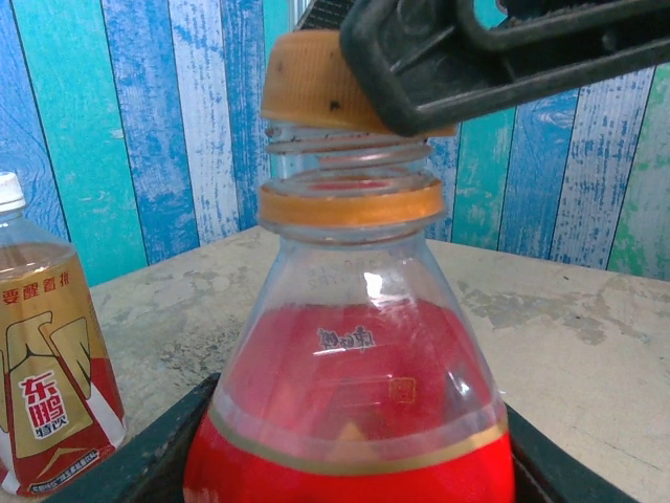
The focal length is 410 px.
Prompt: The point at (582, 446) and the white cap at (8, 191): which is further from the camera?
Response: The point at (582, 446).

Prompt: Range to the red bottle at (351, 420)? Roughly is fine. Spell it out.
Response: Fifty-four millimetres.

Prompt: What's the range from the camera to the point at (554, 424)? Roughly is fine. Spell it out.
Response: Two hundred ninety-five millimetres.

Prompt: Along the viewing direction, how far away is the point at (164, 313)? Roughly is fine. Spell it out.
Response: Four hundred forty-six millimetres.

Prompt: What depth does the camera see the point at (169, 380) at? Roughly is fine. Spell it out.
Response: Three hundred thirty-nine millimetres.

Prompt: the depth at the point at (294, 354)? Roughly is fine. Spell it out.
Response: Fifty-seven millimetres.

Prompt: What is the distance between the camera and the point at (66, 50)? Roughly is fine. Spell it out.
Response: Four hundred fifty-eight millimetres.

